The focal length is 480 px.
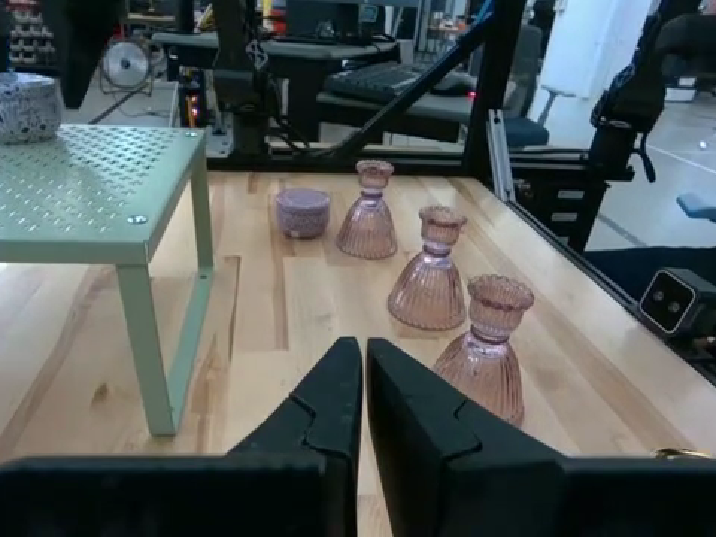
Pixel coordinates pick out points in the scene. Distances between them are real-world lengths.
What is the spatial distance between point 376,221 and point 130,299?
12.63 inches

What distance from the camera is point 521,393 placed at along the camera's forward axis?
0.33 m

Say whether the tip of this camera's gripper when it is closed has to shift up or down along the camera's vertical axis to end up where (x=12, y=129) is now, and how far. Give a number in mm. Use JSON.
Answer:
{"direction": "up", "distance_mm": 120}

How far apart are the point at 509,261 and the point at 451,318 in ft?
0.55

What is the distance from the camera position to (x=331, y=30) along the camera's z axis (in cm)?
156.3

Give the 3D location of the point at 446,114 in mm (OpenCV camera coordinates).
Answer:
(162, -285, 907)

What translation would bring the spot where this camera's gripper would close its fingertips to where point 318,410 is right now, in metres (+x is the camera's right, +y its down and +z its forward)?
(-0.007, 0.001, -0.040)

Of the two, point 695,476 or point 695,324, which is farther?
point 695,324

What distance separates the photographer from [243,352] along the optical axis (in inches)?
14.00

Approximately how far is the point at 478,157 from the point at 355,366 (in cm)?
77.3

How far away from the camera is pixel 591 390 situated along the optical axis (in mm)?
373

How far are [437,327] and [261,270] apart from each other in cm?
17.9

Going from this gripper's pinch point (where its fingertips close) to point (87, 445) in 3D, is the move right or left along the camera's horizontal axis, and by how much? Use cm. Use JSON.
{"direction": "left", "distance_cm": 16.2}

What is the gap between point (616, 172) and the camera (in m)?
0.85

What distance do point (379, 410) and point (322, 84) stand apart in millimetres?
1315

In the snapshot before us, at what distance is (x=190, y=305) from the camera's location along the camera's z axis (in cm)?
40.0

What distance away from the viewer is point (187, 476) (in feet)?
0.11

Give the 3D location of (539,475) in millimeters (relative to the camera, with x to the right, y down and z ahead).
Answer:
(15, 17, 40)

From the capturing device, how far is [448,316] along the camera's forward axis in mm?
414

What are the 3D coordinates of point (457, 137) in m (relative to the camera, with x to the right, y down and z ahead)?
(0.184, -0.246, 0.927)

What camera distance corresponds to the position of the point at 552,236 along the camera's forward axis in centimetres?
62.1

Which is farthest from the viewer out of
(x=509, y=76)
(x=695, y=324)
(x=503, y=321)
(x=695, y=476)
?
(x=509, y=76)

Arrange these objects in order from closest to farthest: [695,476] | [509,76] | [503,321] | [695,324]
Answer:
[695,476], [503,321], [695,324], [509,76]

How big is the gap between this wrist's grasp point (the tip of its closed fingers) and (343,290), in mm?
345

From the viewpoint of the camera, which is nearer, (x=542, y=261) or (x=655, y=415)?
(x=655, y=415)

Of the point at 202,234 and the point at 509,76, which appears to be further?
the point at 509,76

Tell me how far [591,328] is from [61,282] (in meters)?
0.48
